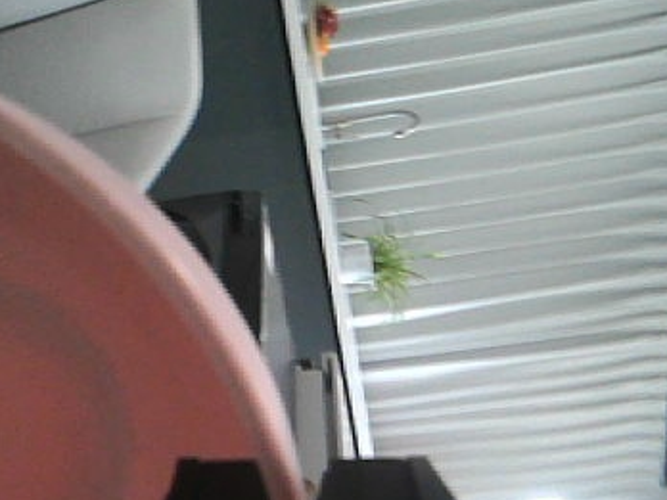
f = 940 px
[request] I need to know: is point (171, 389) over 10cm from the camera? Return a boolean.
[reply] True
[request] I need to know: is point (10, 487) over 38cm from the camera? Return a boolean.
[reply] False
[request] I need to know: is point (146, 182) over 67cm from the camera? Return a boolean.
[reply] True
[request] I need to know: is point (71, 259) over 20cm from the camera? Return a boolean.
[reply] False
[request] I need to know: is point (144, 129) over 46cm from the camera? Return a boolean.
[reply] True
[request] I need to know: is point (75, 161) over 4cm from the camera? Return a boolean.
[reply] True
